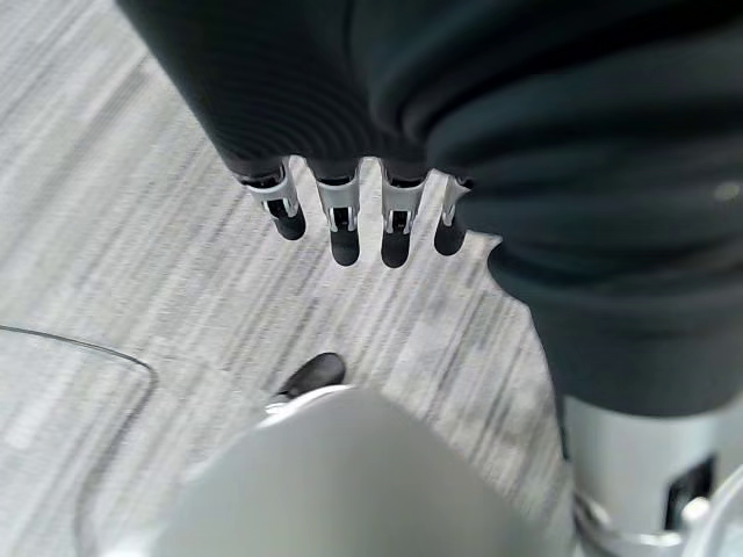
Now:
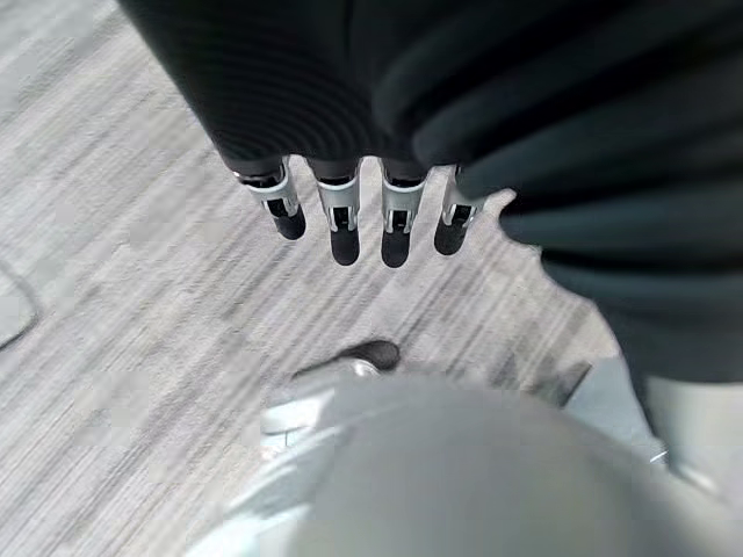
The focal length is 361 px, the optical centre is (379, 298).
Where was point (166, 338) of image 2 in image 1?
[221, 421]
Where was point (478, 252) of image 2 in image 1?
hidden
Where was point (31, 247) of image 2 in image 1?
[84, 358]
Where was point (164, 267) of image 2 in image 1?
[207, 353]
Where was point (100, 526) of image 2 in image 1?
out of view
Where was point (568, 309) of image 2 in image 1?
hidden
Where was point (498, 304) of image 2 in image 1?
hidden
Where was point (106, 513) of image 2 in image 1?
out of view
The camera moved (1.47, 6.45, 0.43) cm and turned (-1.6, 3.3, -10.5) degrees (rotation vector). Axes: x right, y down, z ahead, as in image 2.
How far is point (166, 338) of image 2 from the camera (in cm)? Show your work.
In image 1: (221, 421)
Lens distortion: small
With the camera's turn undone = (221, 421) rotated by (1.6, -3.3, 10.5) degrees = (178, 380)
Shift in y = 380 - 338 = 42 px
Pixels from centre = 380 - 298 = 82 px
Depth = (focal length * move down - pixels from centre * move ahead) / shift = (361 * 6.45 - 82 * 0.43) / 42 = (2328.45 - 35.26) / 42 = 2293.19 / 42 = 54.6 cm
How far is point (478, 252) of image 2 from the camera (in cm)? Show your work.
In image 1: hidden, so can't triangulate
Depth ≈ 62.9 cm
